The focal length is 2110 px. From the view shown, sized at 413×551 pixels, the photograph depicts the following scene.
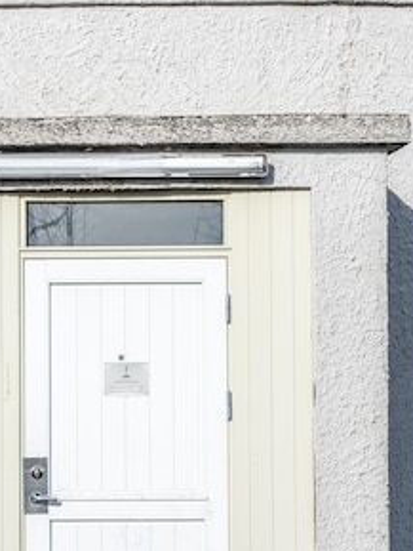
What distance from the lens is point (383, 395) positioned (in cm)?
1195

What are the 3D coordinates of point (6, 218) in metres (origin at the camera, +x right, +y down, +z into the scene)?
(-1.14, -0.33, 11.97)

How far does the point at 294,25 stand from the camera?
44.3 feet

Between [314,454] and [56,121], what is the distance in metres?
2.37

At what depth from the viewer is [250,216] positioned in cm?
1196

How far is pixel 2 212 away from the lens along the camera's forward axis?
12.0 m

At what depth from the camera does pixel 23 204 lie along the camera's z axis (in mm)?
11980

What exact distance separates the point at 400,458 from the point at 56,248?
2858 millimetres

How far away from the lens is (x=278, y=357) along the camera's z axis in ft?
39.3

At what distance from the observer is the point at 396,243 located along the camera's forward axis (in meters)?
13.5

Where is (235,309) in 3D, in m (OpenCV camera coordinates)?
(0.16, 0.19, 11.95)

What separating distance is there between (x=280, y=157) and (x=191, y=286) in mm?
891

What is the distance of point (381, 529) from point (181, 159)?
7.76 ft

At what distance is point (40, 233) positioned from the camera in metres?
12.0

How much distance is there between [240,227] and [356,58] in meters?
2.06

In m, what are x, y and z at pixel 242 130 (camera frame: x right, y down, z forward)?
(0.20, -0.81, 11.83)

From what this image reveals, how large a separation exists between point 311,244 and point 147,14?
91.7 inches

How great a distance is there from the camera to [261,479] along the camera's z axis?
11.9 meters
